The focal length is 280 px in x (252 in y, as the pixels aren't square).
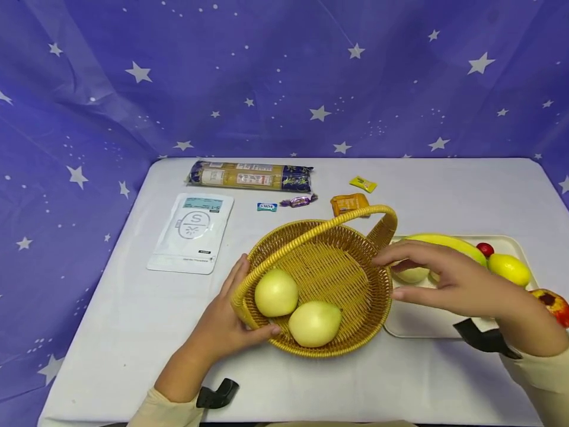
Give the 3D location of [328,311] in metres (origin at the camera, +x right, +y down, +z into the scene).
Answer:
(0.070, 0.174, 0.437)

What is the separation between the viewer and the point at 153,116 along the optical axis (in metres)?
0.62

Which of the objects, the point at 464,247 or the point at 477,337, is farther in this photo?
the point at 464,247

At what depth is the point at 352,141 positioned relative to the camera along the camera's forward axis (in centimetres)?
67.7

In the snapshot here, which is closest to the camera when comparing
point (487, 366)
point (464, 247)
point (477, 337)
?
point (477, 337)

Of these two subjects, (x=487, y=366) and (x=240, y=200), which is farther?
(x=240, y=200)

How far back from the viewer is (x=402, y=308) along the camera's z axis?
1.676 ft

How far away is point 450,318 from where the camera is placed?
482 millimetres

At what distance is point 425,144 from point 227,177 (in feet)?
1.62

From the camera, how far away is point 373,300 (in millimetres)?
503

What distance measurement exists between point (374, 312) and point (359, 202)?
26.4 cm

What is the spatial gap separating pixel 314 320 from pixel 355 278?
0.14m

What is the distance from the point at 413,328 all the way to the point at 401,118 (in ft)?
1.60

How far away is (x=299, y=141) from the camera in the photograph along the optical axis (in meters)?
0.68

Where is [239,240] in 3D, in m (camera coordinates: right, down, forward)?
(-0.093, 0.063, 0.596)

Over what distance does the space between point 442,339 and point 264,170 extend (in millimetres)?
528

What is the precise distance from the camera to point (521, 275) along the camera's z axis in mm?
454

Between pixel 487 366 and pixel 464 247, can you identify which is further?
pixel 464 247

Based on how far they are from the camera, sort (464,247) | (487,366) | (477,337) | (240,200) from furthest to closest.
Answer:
(240,200) > (464,247) > (487,366) > (477,337)

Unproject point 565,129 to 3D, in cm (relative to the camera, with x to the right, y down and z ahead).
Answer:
(64.5, -21.6, 58.0)

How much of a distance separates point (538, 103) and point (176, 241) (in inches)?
32.83

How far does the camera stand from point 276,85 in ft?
1.83

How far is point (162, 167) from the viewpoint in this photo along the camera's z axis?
740 millimetres
